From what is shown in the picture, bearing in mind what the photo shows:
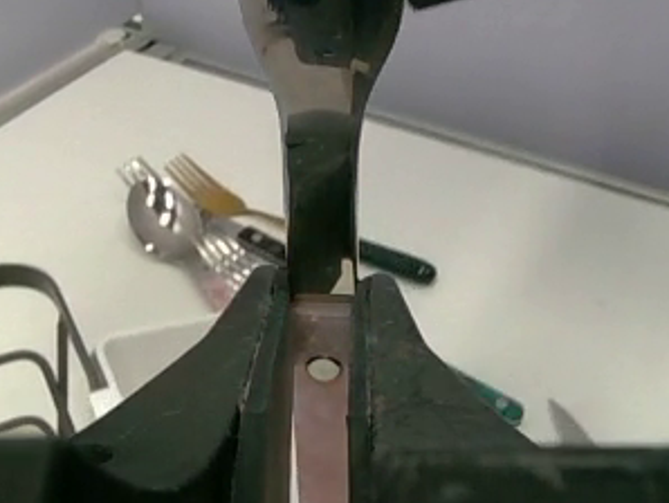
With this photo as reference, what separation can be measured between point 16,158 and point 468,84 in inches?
13.10

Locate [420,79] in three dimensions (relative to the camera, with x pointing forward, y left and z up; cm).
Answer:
(68.5, -6.8, 13.6)

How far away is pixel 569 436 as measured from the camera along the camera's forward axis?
0.430 m

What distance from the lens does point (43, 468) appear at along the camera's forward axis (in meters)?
0.038

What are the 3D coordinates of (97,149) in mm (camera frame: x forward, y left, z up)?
(624, 167, 73)

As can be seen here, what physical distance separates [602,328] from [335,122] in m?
0.398

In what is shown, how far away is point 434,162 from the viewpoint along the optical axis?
2.015 ft

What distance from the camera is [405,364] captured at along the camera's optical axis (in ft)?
0.332

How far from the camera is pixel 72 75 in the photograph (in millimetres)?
715

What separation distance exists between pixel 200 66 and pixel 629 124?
358 millimetres

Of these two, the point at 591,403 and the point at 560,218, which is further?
the point at 560,218

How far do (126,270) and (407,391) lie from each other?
1.476 ft

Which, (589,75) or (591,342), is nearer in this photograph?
(591,342)

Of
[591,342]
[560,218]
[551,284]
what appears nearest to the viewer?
[591,342]

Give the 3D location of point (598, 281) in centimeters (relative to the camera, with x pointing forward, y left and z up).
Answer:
(51.8, -15.7, -1.8)

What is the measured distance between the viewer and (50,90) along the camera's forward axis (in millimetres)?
698

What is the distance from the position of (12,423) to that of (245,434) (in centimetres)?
38.5

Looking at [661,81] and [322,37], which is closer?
[322,37]

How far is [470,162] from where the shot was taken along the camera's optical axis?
614mm

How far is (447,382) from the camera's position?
3.80 inches

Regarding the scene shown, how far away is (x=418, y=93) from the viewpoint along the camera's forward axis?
69.3 cm

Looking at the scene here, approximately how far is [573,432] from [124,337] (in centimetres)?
24.1

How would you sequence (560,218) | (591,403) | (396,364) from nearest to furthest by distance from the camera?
(396,364), (591,403), (560,218)
